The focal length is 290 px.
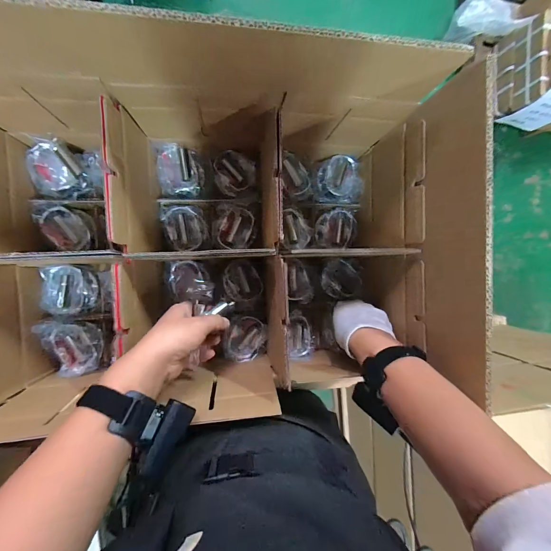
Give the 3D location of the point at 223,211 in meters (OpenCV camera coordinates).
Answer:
(-0.087, -0.107, 0.486)

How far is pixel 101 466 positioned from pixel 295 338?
0.316 metres

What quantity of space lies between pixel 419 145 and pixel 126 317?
1.357 feet

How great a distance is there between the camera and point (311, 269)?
503mm

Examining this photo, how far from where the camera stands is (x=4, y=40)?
12.92 inches

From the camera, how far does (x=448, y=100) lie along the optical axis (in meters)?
0.323

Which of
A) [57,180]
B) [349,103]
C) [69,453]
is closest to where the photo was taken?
[69,453]

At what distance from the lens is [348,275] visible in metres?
0.514

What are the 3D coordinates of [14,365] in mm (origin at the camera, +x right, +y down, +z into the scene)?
(-349, 120, 386)

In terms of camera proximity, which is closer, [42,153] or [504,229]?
[42,153]

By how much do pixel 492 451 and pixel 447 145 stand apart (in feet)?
0.990

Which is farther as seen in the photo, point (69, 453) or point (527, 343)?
point (527, 343)

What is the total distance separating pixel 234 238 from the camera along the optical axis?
483 mm

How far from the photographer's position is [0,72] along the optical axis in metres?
0.344

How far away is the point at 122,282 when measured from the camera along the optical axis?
1.058ft

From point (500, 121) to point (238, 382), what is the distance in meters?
1.515

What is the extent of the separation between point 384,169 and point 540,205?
59.33 inches

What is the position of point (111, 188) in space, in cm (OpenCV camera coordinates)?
(-17.5, -9.2, 30.8)

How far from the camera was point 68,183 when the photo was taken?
16.89 inches

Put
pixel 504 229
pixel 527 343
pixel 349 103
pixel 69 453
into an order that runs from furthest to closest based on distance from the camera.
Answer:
pixel 504 229, pixel 527 343, pixel 349 103, pixel 69 453

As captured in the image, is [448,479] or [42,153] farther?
[42,153]

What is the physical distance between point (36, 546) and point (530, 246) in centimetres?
184.8

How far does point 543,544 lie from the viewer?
16.4 centimetres
